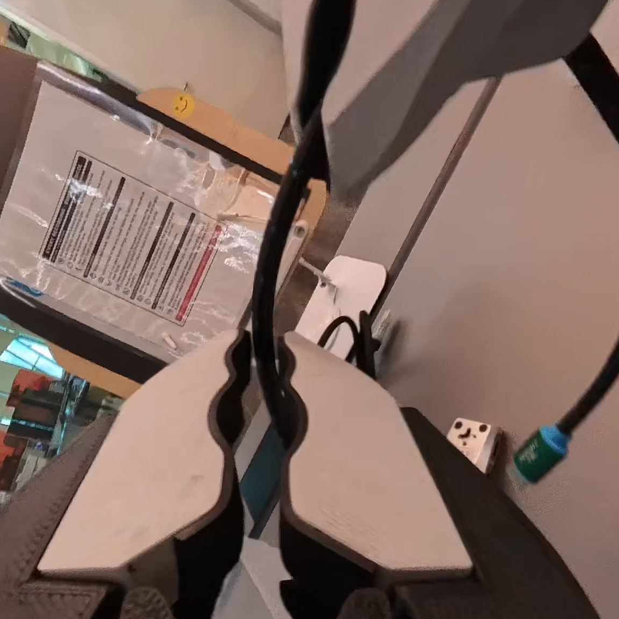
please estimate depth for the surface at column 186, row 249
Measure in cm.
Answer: 48.7 centimetres.
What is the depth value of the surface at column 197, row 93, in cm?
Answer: 382.8 centimetres.
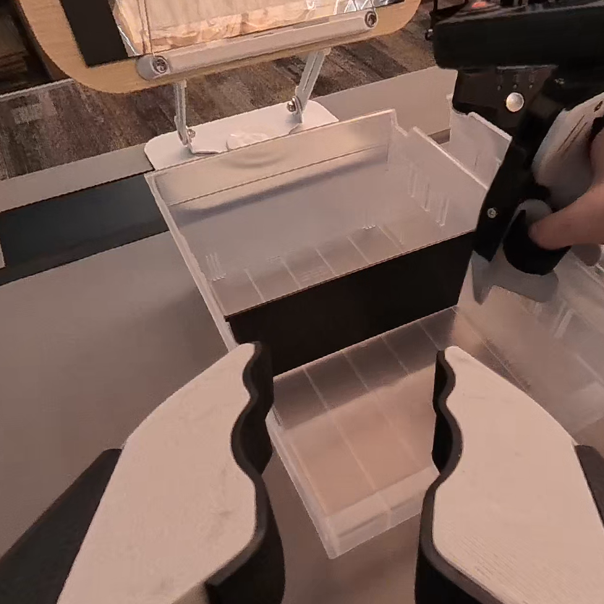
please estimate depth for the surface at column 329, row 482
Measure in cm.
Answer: 31.1 centimetres.
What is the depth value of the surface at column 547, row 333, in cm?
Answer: 31.6 centimetres.
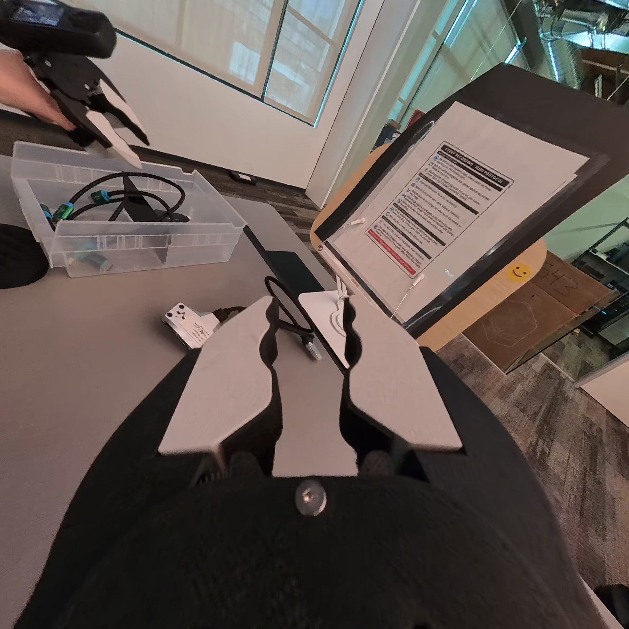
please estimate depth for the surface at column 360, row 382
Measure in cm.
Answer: 8.0 centimetres.
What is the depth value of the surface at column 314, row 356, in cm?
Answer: 47.6 centimetres.
